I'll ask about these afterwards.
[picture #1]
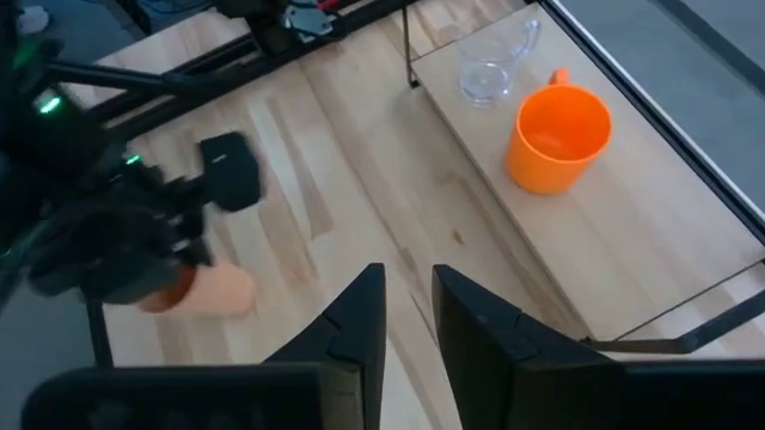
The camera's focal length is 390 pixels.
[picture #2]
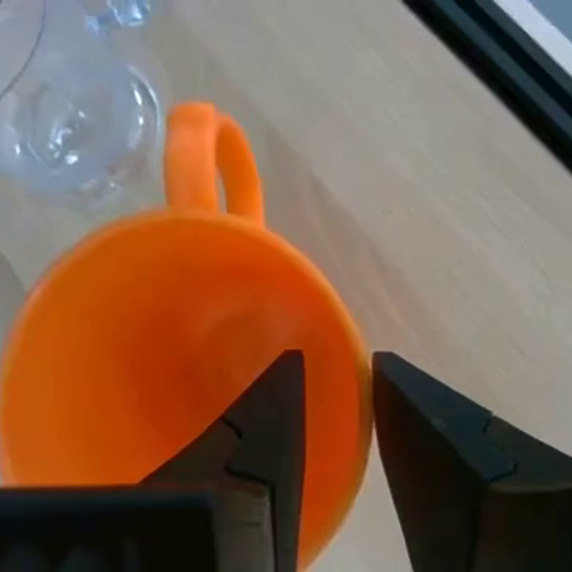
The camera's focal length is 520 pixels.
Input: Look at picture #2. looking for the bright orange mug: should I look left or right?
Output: left
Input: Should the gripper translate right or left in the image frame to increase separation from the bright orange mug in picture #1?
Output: left
